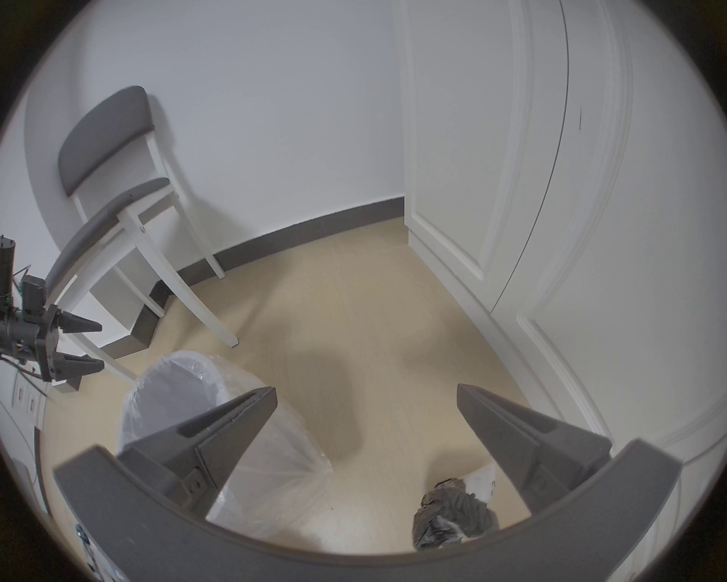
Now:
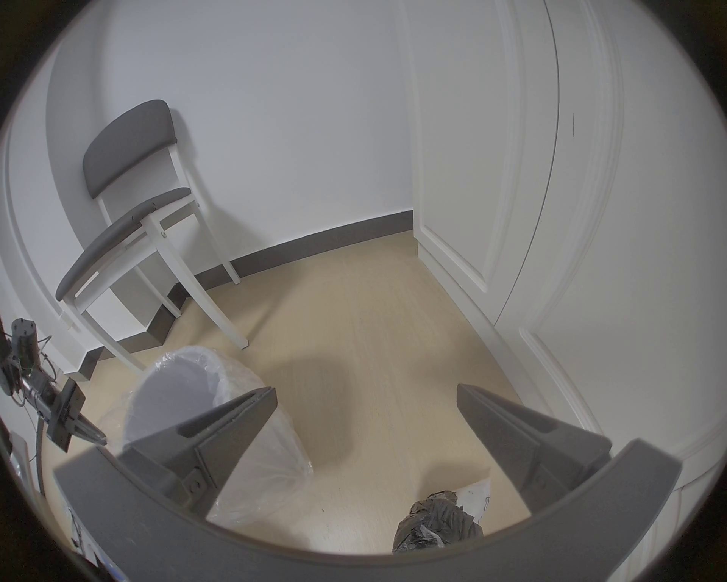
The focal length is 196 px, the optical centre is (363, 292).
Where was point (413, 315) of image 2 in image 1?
[407, 304]
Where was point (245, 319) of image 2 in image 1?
[233, 316]
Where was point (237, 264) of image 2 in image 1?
[221, 257]
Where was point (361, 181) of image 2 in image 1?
[349, 168]
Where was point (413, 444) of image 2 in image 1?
[416, 434]
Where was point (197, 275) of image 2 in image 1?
[179, 271]
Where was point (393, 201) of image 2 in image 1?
[382, 187]
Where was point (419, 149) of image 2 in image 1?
[413, 134]
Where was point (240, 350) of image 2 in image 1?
[230, 348]
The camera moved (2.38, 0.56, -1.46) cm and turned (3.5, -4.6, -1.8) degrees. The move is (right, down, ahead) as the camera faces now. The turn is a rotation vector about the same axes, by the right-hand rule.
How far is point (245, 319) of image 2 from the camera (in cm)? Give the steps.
Match in image 1: (233, 316)
Lens distortion: too large to triangulate
Depth by eye ~ 59.4 cm
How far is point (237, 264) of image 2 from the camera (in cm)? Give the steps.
Match in image 1: (221, 257)
Lens distortion: too large to triangulate
Depth by eye ~ 74.6 cm
